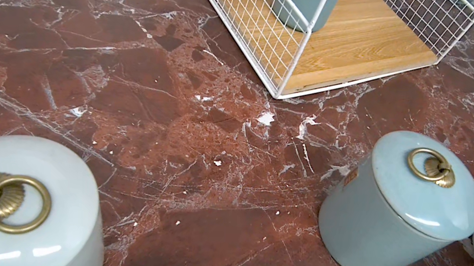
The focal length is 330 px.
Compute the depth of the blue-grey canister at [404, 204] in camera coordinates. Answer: 20.4 cm
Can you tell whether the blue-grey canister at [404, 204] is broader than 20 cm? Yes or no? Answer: No
